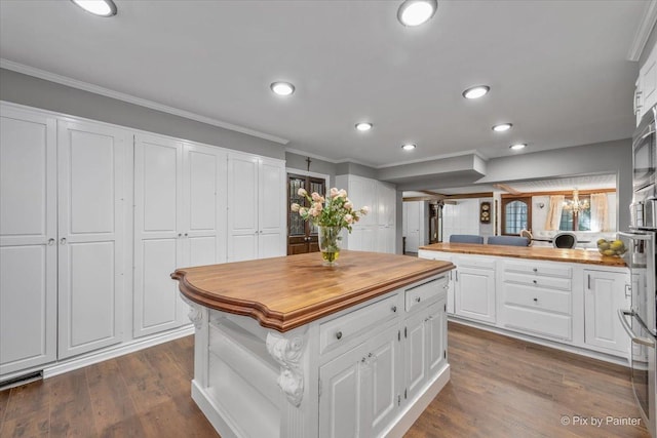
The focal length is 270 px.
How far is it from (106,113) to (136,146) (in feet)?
1.15

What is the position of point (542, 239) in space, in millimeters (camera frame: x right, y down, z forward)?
(6527, 626, 8164)

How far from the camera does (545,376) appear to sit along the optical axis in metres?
2.23

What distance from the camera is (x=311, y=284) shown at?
1372 millimetres

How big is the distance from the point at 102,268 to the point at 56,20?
6.23ft

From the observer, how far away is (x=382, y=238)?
583 centimetres

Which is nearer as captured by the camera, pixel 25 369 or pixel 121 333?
pixel 25 369

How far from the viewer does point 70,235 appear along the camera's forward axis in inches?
90.0

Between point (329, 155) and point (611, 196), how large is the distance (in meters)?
9.73

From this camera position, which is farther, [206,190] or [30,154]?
[206,190]

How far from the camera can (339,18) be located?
1.55 m

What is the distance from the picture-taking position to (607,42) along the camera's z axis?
1.72 metres

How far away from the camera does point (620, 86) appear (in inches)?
90.6

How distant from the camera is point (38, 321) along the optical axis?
2148mm

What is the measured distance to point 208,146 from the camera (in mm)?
3170

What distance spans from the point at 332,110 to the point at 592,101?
8.34ft

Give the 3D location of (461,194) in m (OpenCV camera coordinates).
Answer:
(4.66, -0.86, 9.38)

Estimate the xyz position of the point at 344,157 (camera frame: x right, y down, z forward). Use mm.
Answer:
(299, -1158, 5035)

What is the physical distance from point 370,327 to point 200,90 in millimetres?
2476

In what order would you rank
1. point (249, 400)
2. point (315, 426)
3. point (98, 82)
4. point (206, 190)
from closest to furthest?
point (315, 426) → point (249, 400) → point (98, 82) → point (206, 190)

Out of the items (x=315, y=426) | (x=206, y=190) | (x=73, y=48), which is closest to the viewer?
(x=315, y=426)

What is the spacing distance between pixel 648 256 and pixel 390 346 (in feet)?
4.73

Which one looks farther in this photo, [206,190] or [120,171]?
[206,190]
